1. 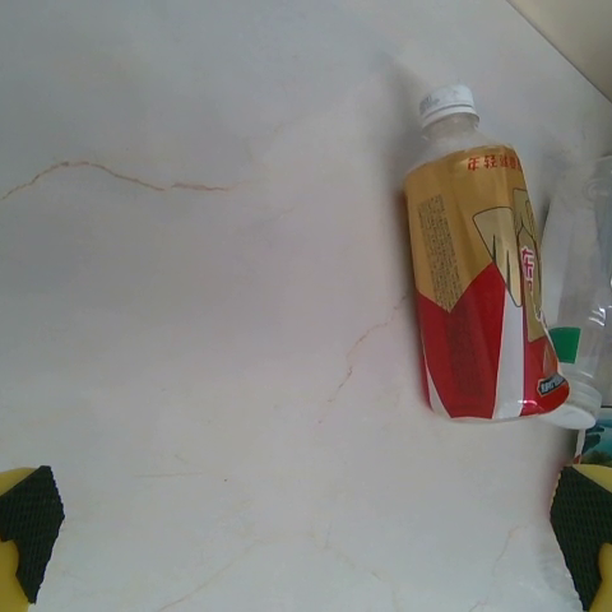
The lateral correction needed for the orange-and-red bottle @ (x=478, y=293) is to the right.
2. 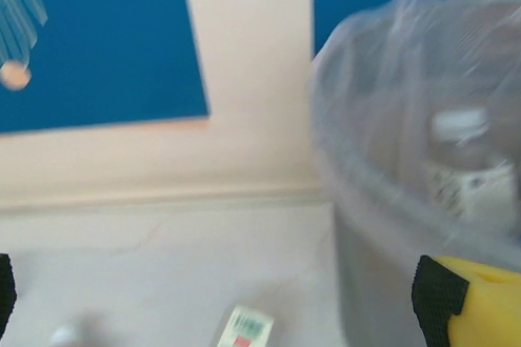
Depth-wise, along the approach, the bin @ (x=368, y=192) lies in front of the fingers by 9.6 centimetres.
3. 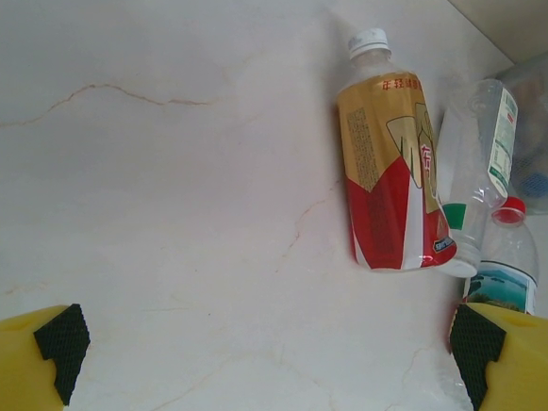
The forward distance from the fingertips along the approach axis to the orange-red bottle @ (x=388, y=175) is 16.4 centimetres.
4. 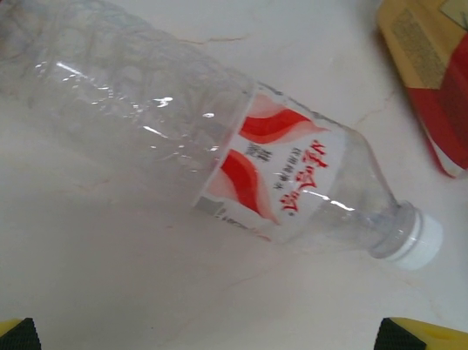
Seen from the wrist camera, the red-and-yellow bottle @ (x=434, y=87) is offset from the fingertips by 15.2 centimetres to the right.
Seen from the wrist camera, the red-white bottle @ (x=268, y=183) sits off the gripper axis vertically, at 2.0 centimetres up.
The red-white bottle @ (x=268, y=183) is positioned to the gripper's right.
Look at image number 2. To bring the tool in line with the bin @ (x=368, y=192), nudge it right.
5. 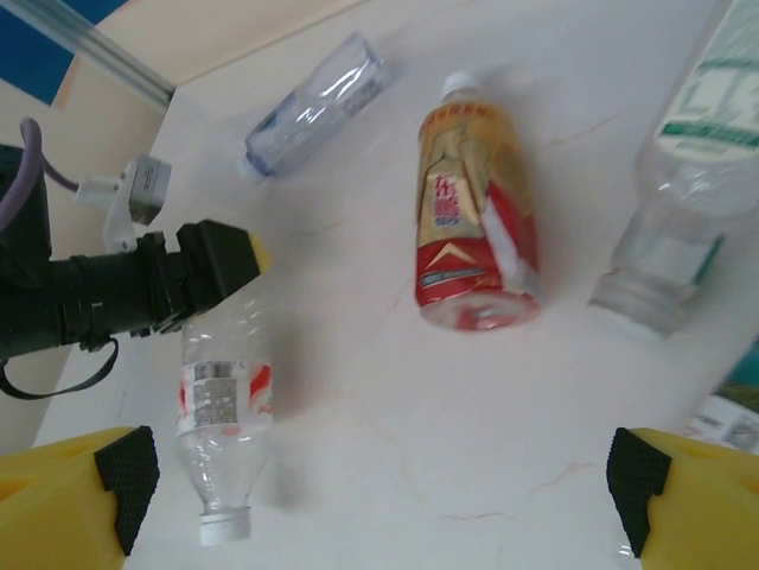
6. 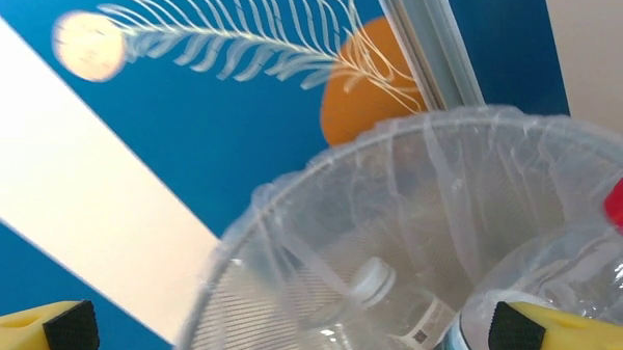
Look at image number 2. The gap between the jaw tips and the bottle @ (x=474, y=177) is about 32.1 centimetres.
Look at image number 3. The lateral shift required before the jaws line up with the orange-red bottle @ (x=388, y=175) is 8.6 centimetres to the right.
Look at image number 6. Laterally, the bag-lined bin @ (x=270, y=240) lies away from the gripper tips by 1.7 centimetres to the left.
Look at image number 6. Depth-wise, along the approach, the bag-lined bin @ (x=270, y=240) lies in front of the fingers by 18.4 centimetres.
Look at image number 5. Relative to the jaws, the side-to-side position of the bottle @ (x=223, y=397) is 11.0 centimetres to the left.
